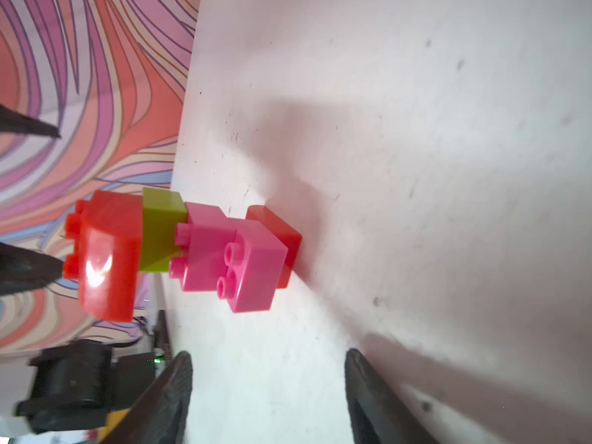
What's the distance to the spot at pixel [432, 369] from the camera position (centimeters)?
8.2 centimeters

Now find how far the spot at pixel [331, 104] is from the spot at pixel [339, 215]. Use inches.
2.0 inches

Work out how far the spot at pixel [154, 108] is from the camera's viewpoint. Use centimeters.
48.9 centimeters

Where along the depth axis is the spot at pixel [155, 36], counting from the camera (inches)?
17.8 inches

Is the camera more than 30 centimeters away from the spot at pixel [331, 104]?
no

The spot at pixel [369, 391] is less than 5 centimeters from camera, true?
no

